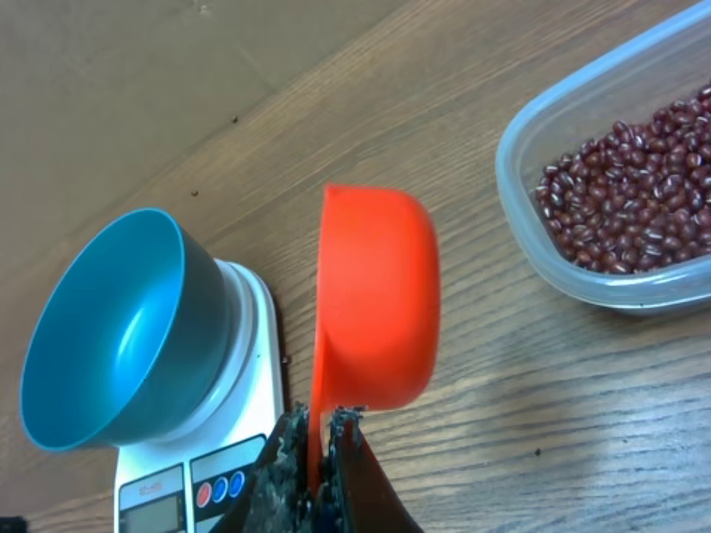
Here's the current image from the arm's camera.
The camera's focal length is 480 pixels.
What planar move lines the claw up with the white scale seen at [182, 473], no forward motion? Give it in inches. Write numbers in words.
Four inches left, then eight inches down

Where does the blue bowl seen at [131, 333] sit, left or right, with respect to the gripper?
Left

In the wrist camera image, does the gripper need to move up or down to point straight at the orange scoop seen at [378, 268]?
Up

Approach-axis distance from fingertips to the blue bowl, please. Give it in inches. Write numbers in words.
Ten inches

